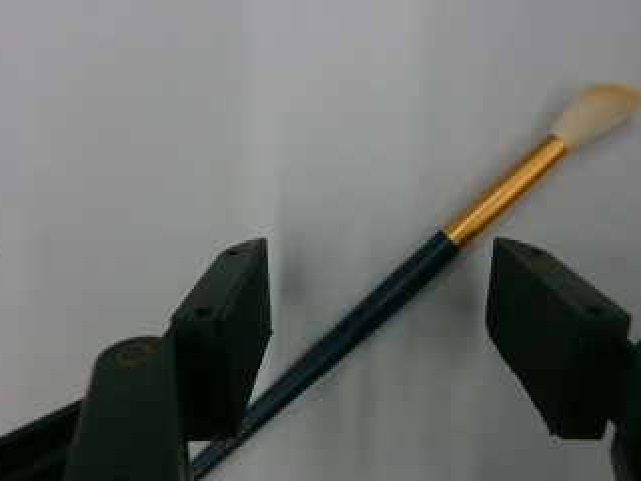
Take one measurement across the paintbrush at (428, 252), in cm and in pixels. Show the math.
Actual size ~ 12.5 cm
Opposite edges: (258, 397), (625, 87)
Apparent size = sqrt((625 - 258)**2 + (397 - 87)**2) = 480 px
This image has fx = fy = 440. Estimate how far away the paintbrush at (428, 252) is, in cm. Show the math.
Depth = focal length * actual size / apparent size = 440 * 12.5 / 480 = 11.5 cm
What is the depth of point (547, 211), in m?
0.114
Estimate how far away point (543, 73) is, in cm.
11.2
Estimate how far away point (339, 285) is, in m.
0.120
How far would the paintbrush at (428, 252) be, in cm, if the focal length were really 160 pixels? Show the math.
Depth = focal length * actual size / apparent size = 160 * 12.5 / 480 = 4.2 cm
